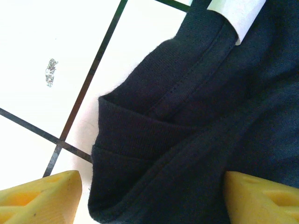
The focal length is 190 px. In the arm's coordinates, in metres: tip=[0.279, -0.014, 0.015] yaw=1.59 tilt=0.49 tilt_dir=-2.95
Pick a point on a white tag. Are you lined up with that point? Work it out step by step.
White tag: pixel (236, 14)
Going straight down, the gripper lands at: (151, 180)
Error right in the image ≈ 0.041 m
Error up in the image ≈ 0.081 m
Image right, in the arm's axes = (cos(yaw), sin(yaw)) = (cos(1.59), sin(1.59)) = (-0.019, 1.000)
Image up, in the arm's axes = (-sin(yaw), cos(yaw)) = (-1.000, -0.019)
Move = error right * image right + error up * image up = 0.041 * (-0.019, 1.000) + 0.081 * (-1.000, -0.019) = (-0.082, 0.039) m
Goal = tip + move = (0.279, -0.014) + (-0.082, 0.039) = (0.197, 0.025) m
Length of the move = sqrt((-0.082)^2 + 0.039^2) = 0.091 m
Lined up (within 0.02 m)? 0.091 >= 0.02, so no
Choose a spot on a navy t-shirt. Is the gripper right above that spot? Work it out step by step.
Navy t-shirt: pixel (187, 117)
Going straight down, the gripper lands at: (151, 180)
Error right in the image ≈ 0.019 m
Error up in the image ≈ 0.032 m
Image right, in the arm's axes = (cos(yaw), sin(yaw)) = (cos(1.59), sin(1.59)) = (-0.019, 1.000)
Image up, in the arm's axes = (-sin(yaw), cos(yaw)) = (-1.000, -0.019)
Move = error right * image right + error up * image up = 0.019 * (-0.019, 1.000) + 0.032 * (-1.000, -0.019) = (-0.032, 0.018) m
Goal = tip + move = (0.279, -0.014) + (-0.032, 0.018) = (0.247, 0.004) m
Length of the move = sqrt((-0.032)^2 + 0.018^2) = 0.037 m
Lined up (within 0.02 m)? 0.037 >= 0.02, so no
